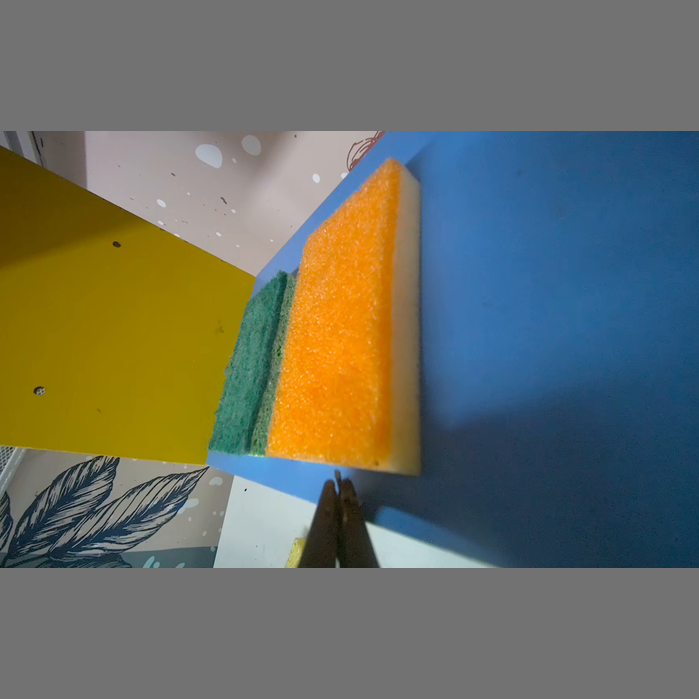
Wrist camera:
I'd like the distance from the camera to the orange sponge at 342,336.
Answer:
~10.0 centimeters.
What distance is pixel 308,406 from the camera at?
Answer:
~10.5 centimeters.
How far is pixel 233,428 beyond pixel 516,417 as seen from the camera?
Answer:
~9.8 centimeters.
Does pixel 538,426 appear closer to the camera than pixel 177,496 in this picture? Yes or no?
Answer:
Yes.
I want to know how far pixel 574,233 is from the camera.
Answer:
~6.9 centimeters.
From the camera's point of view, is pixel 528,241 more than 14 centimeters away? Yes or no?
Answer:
No.
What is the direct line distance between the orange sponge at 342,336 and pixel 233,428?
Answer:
~10.9 centimeters.
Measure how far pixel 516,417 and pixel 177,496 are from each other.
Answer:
~66.3 centimeters.
